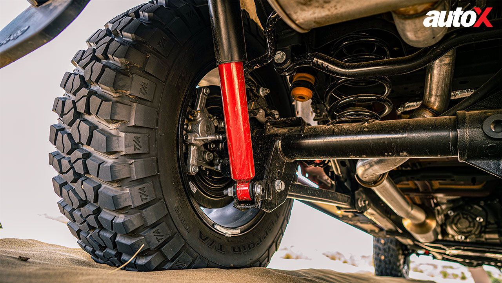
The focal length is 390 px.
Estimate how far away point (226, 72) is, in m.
0.93
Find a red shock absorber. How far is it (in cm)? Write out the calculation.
Pixel: (237, 126)
Endpoints: (231, 62), (245, 200)
Size in the image = sqrt((245 - 231)^2 + (200 - 62)^2) = 139 px
Physical size ≈ 33.7 cm
Depth = focal length * physical size / size in the image = 390 * 33.7 / 139 = 94.6 cm
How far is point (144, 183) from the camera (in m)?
0.94
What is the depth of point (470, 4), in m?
0.88
